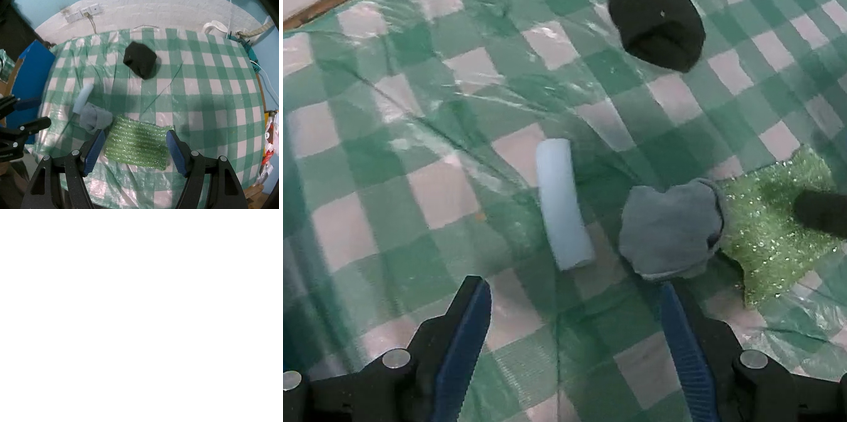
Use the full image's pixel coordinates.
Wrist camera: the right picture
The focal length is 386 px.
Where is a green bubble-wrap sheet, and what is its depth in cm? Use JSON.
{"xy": [776, 226], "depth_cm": 21.4}
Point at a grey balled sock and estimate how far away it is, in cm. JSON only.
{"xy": [670, 232], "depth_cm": 17.6}
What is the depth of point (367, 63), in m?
0.213
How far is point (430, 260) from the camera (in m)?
0.186
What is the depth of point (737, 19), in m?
0.278
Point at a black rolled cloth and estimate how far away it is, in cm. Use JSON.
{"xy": [654, 20], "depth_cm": 21.3}
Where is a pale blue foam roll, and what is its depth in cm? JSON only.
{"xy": [563, 212], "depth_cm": 20.0}
